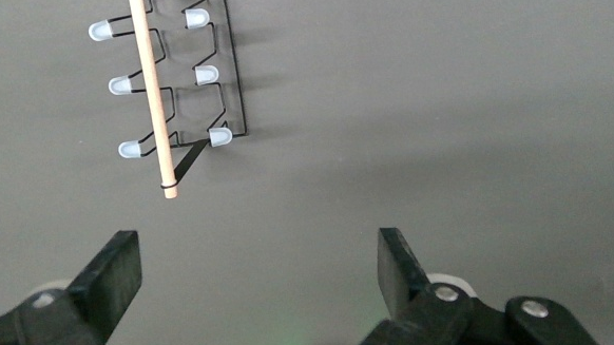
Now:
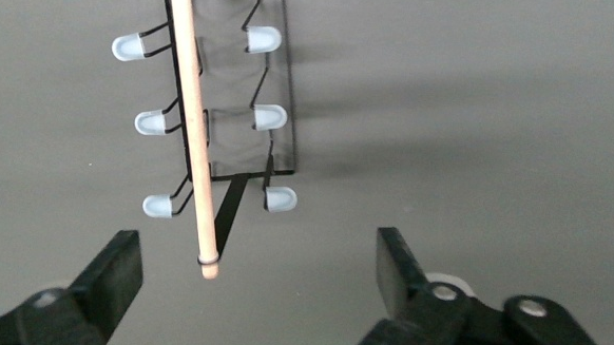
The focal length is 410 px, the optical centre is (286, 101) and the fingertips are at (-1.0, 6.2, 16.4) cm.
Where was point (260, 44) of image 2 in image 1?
[194, 22]
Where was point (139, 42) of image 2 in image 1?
[108, 26]
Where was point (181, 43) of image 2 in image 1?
[136, 22]
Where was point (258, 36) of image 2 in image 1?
[193, 15]
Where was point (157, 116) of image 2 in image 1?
[125, 80]
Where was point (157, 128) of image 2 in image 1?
[125, 89]
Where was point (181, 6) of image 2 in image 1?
out of view
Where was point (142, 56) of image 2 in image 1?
[111, 36]
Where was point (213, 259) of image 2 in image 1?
[172, 183]
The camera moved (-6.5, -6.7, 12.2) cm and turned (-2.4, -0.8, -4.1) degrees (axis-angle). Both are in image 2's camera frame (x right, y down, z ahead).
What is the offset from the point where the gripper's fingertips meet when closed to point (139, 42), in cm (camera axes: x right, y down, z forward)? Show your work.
Match in image 1: (108, 26)
Lens distortion: small
Corrected for the turn = (108, 26) rotated by (2.4, 0.8, 4.1) degrees = (120, -4)
Shift in y = -4 − 42 = -46 px
Pixels from centre = -4 − 101 = -105 px
Depth = (focal length × move down − pixels from centre × move ahead) / shift = (410 × (-6.7) − (-105) × 12.2) / (-46) = (-2747 − (-1281)) / (-46) = -1466 / (-46) = 31.9 cm
Right of the camera = (x − centre x) × depth / focal length = (139 − 286) × 31.9 / 410 = -11.4 cm
Down from the camera = (y − centre y) × depth / focal length = (42 − 101) × 31.9 / 410 = -4.6 cm
From the fingertips = (right, down, depth) − fingertips = (-11.4, -4.6, 31.9) − (-1.0, 6.2, 16.4) = (-10.4, -10.8, 15.5) cm
Would closing now pinch that exact spot? no
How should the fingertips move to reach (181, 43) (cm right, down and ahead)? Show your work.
Match in image 1: (136, 22)
Lens distortion: small
Corrected for the turn = (136, 22) rotated by (2.4, 0.8, 4.1) degrees = (148, -6)
Shift in y = -6 − 43 = -49 px
Pixels from centre = -6 − 101 = -107 px
Depth = (focal length × move down − pixels from centre × move ahead) / shift = (410 × (-6.7) − (-107) × 12.2) / (-49) = (-2747 − (-1305.4)) / (-49) = -1441.6 / (-49) = 29.4 cm
Right of the camera = (x − centre x) × depth / focal length = (181 − 286) × 29.4 / 410 = -7.5 cm
Down from the camera = (y − centre y) × depth / focal length = (43 − 101) × 29.4 / 410 = -4.2 cm
From the fingertips = (right, down, depth) − fingertips = (-7.5, -4.2, 29.4) − (-1.0, 6.2, 16.4) = (-6.5, -10.4, 13.0) cm
Would closing now pinch that exact spot? no
